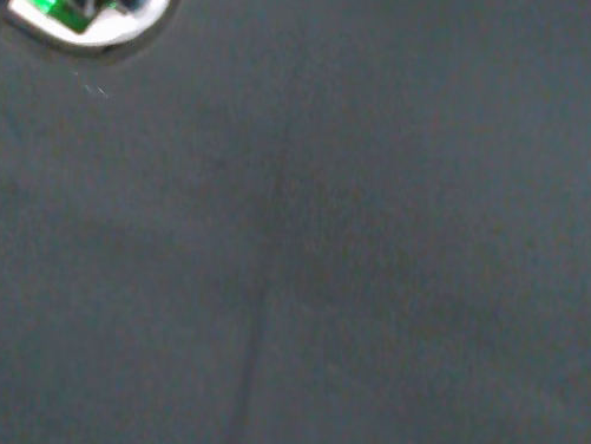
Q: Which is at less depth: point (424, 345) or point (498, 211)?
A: Point (424, 345).
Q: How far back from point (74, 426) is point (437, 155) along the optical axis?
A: About 17.7 centimetres.
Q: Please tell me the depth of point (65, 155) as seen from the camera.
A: About 30.6 centimetres.
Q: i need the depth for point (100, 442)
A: About 26.6 centimetres.
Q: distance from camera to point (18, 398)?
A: About 25.7 centimetres.
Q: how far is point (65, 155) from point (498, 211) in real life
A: About 26.5 centimetres.
